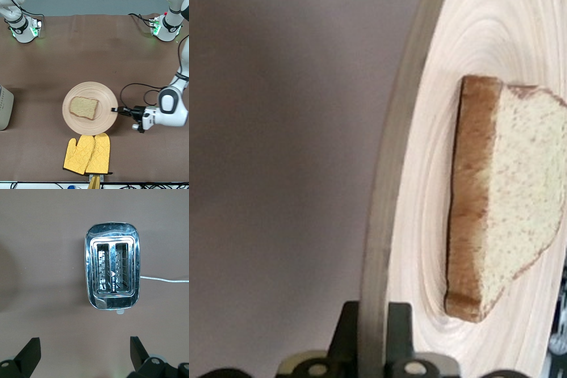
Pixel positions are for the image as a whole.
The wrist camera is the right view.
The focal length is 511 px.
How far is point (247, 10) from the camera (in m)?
0.28
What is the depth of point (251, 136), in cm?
29.9
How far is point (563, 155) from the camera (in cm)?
29.9
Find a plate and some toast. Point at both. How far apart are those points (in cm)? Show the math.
Plate: pixel (508, 11), depth: about 24.7 cm
Toast: pixel (516, 187), depth: about 25.4 cm
Offset across the image: about 8.6 cm
Depth offset = 25.4 - 24.7 = 0.7 cm
Straight-line distance = sqrt(offset across the image^2 + depth offset^2) = sqrt(8.6^2 + 0.7^2) = 8.6 cm
